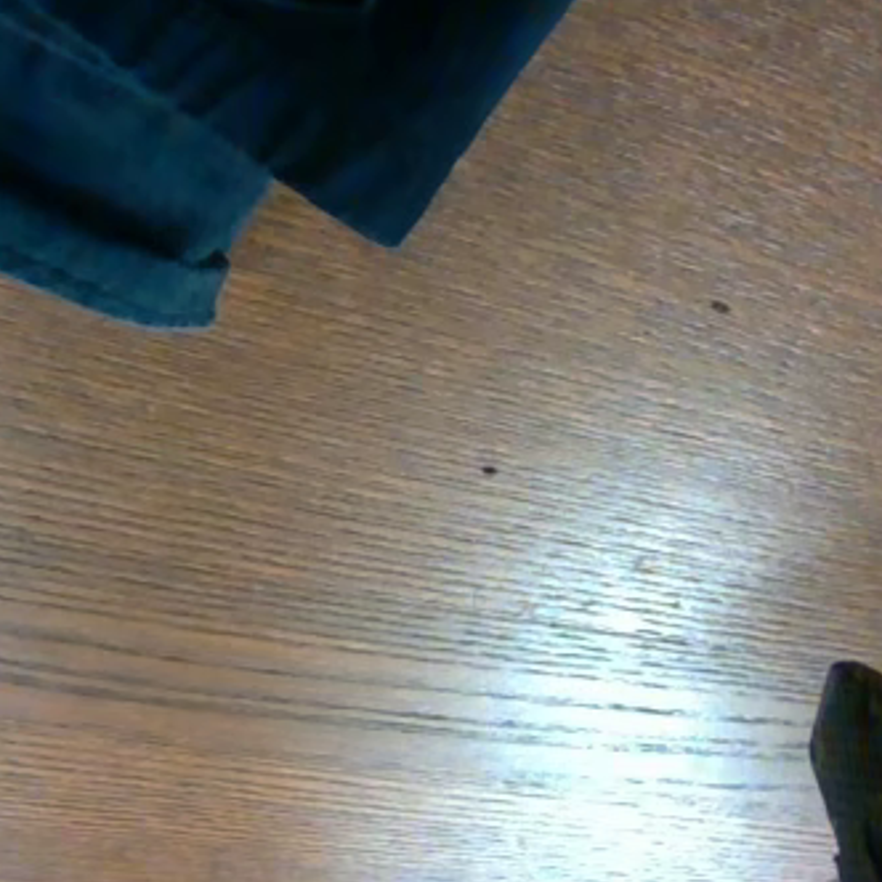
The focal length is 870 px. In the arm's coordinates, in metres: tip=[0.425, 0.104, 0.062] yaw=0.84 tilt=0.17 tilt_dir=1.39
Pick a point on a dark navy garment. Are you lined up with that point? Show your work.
Dark navy garment: pixel (38, 96)
Spot straight below the gripper: (345, 452)
Gap right in the image ≈ -0.038 m
Gap up in the image ≈ 0.063 m
Image right, in the arm's axes = (cos(yaw), sin(yaw)) = (cos(0.84), sin(0.84)) = (0.667, 0.745)
Image up, in the arm's axes = (-sin(yaw), cos(yaw)) = (-0.745, 0.667)
Move = gap right · image right + gap up · image up = -0.038 · (0.667, 0.745) + 0.063 · (-0.745, 0.667) = (-0.072, 0.014) m
New position = tip + move = (0.425, 0.104) + (-0.072, 0.014) = (0.353, 0.118) m
Distance to move = √((-0.072)² + 0.014²) = 0.073 m
Lined up (within 0.02 m)? 0.073 ≥ 0.02, so no
